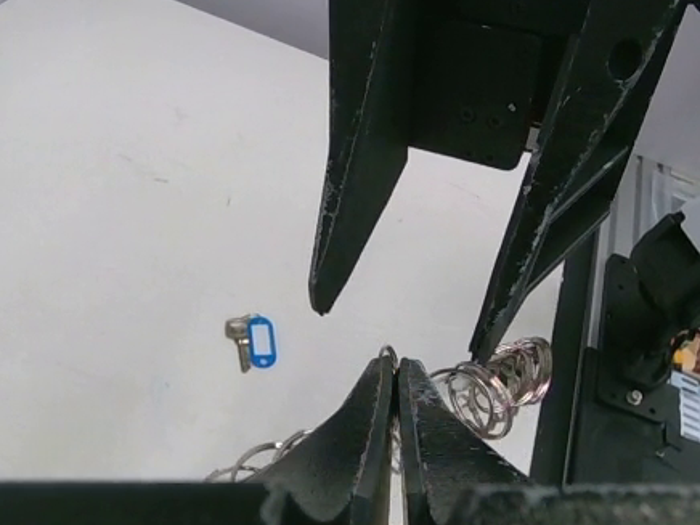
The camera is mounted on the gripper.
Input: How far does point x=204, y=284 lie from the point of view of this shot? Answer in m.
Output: ~0.57 m
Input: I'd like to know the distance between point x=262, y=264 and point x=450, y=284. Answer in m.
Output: ~0.18 m
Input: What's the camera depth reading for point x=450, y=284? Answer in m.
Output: ~0.62 m
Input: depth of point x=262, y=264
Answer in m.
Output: ~0.60 m
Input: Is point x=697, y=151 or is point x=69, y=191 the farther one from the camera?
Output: Point x=697, y=151
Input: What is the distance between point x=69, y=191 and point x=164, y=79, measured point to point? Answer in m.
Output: ~0.20 m
